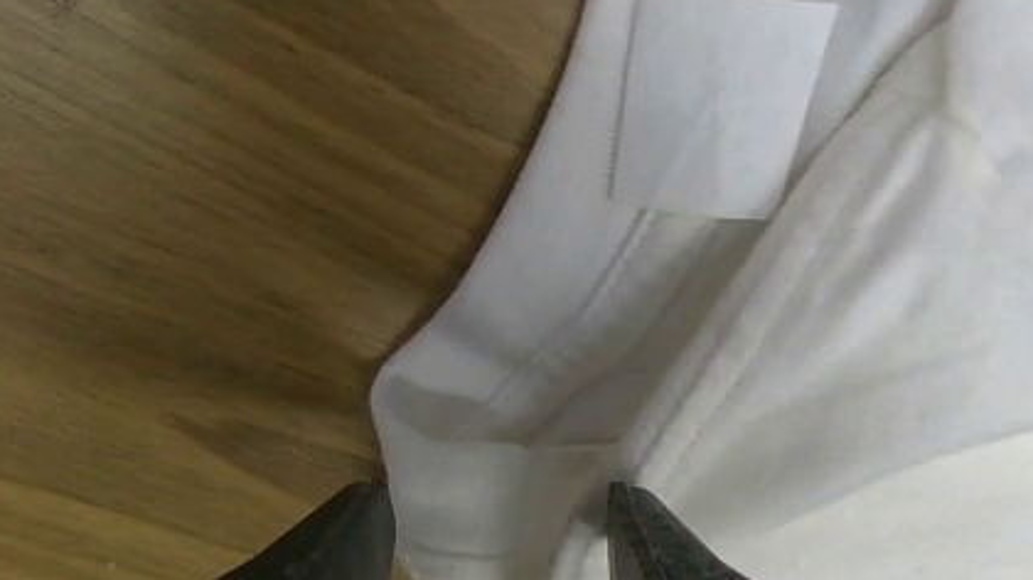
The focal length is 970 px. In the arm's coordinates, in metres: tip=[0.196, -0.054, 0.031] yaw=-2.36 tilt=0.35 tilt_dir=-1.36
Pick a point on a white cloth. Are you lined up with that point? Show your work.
White cloth: at (1002, 372)
Where the gripper would land: (487, 463)
Error right in the image ≈ 0.076 m
Error up in the image ≈ 0.019 m
Image right, in the arm's axes = (cos(yaw), sin(yaw)) = (cos(-2.36), sin(-2.36)) = (-0.710, -0.704)
Image up, in the arm's axes = (-sin(yaw), cos(yaw)) = (0.704, -0.710)
Move = error right × image right + error up × image up = 0.076 × (-0.710, -0.704) + 0.019 × (0.704, -0.710) = (-0.041, -0.067) m
New position = tip + move = (0.196, -0.054) + (-0.041, -0.067) = (0.155, -0.121) m
Distance to move = √((-0.041)² + (-0.067)²) = 0.079 m
Lined up (within 0.02 m)? 0.079 ≥ 0.02, so no
